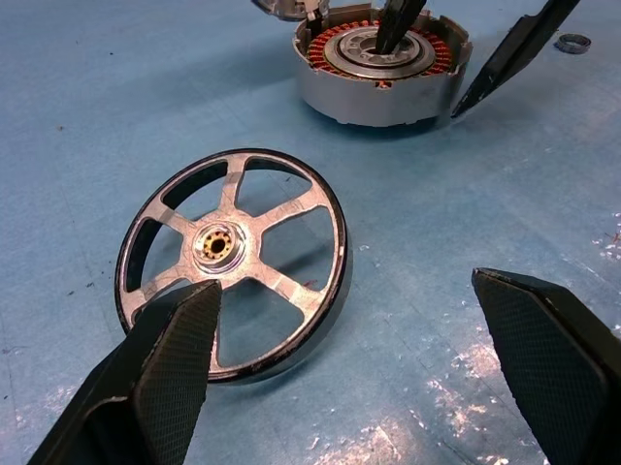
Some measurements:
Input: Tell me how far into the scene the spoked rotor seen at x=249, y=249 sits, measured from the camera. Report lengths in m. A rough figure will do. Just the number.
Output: 0.12
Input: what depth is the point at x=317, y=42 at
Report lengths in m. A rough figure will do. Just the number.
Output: 0.21
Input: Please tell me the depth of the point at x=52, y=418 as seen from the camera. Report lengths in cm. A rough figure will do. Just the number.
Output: 12
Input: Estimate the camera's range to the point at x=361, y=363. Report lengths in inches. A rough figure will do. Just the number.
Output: 5
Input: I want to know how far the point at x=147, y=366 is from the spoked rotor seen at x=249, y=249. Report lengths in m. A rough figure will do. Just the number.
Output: 0.06
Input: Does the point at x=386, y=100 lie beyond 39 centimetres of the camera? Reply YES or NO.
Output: NO
